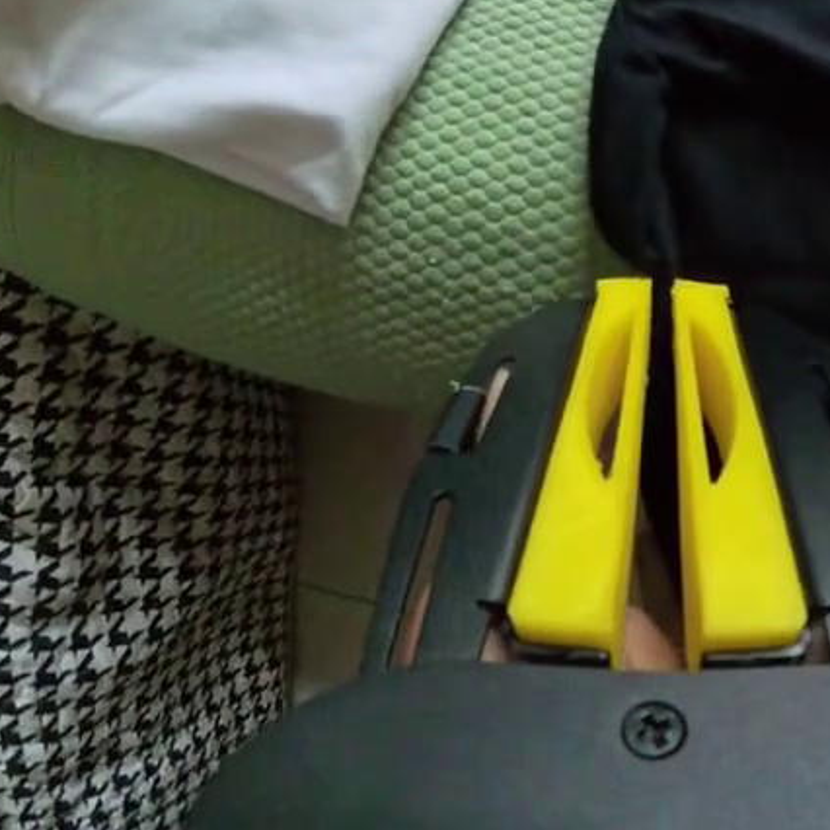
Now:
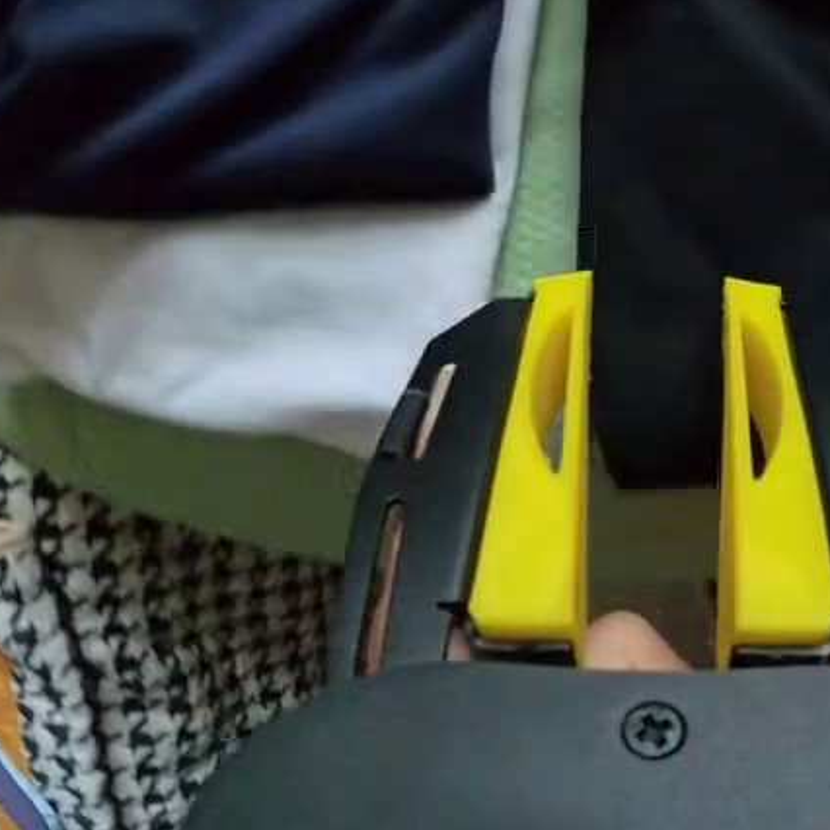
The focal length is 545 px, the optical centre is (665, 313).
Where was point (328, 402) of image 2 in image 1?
[255, 105]
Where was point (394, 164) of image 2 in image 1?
out of view
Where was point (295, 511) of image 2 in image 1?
[194, 272]
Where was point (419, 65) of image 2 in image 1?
out of view
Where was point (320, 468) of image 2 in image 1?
[229, 209]
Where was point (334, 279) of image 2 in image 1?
[296, 5]
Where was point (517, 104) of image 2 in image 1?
out of view
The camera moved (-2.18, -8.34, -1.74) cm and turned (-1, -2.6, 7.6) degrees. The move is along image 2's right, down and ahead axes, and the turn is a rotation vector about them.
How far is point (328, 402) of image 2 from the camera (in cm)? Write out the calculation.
In image 1: (255, 105)
Lens distortion: too large to triangulate
Estimated depth ≈ 16.5 cm
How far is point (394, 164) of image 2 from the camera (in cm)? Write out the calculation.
In image 1: out of view, so can't triangulate
Estimated depth ≈ 17.4 cm
